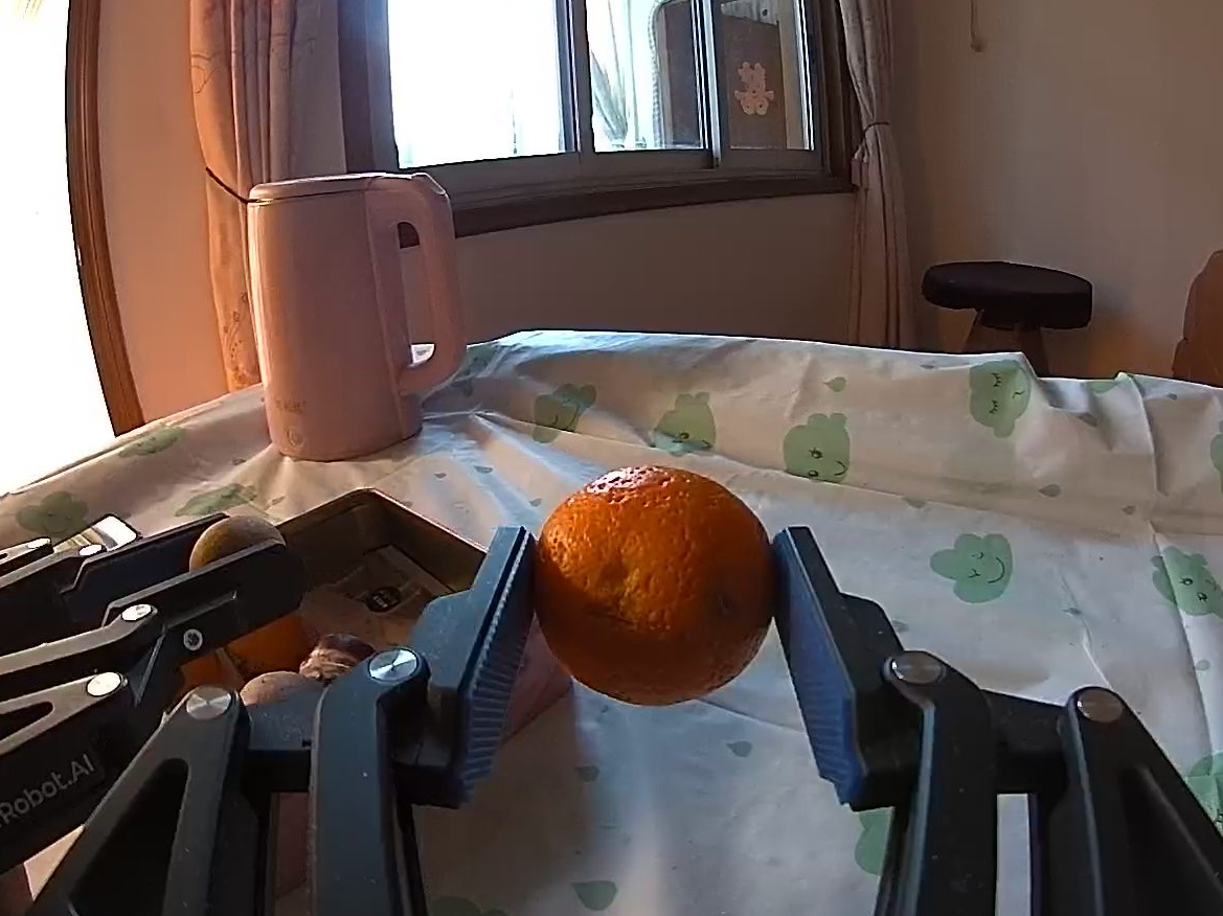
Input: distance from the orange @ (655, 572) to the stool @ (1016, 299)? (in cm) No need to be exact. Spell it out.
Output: Two hundred centimetres
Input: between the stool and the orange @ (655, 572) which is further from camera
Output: The stool
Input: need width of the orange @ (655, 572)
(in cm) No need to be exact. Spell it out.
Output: Four centimetres
